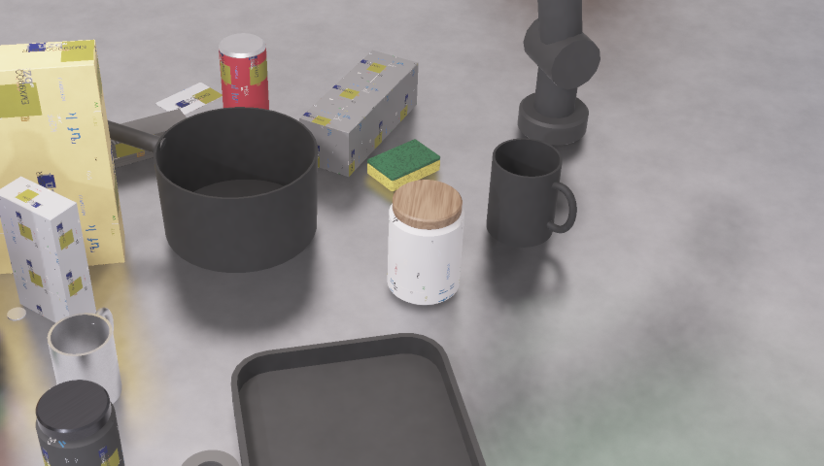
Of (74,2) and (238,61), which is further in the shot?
(74,2)

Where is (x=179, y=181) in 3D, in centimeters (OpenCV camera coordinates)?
(-30.2, -6.7, 152.2)

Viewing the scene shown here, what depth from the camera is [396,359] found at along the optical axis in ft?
4.33

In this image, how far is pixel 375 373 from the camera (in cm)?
130.3

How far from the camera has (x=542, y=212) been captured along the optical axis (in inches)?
57.64

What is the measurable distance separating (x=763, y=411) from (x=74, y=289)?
775mm

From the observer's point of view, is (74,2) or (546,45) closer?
(546,45)

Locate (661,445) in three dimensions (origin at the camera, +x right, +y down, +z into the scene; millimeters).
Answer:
(263, 224, 1238)

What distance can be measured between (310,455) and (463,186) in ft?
1.68

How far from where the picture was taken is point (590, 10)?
2.01 meters

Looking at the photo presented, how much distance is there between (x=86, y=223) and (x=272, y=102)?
0.43 metres

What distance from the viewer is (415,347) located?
1321 mm

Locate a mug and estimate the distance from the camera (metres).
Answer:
(84, 340), 1.265 metres

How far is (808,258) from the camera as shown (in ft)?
4.90

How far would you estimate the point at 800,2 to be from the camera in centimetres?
205.7

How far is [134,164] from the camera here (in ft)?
5.27

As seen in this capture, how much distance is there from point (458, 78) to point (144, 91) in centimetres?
47.7
